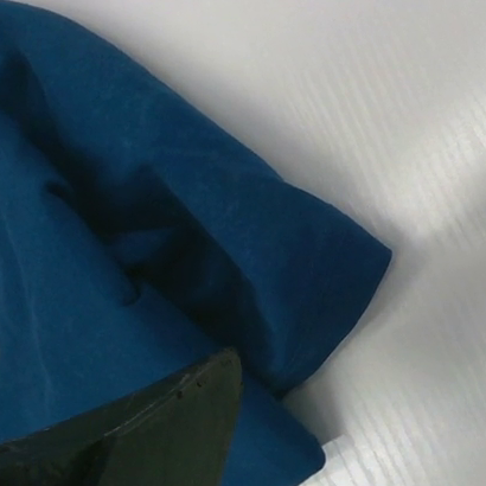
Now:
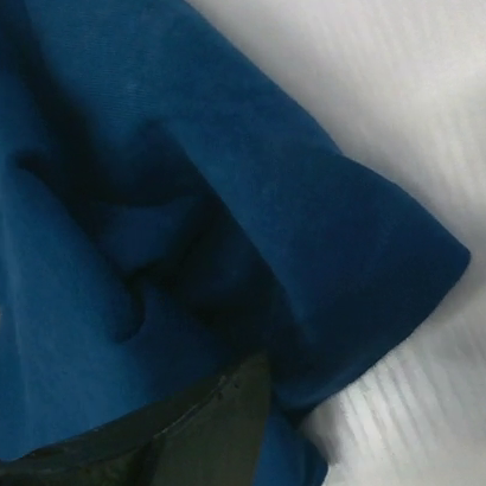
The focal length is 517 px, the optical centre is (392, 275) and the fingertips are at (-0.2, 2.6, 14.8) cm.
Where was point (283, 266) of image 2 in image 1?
[247, 265]
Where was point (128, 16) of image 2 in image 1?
[124, 96]
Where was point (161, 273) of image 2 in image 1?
[152, 274]
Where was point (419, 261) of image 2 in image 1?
[351, 258]
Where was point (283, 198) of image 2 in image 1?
[243, 214]
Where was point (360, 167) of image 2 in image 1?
[299, 190]
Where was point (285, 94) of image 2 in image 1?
[242, 144]
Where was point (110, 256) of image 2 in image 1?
[115, 256]
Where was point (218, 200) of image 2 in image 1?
[195, 220]
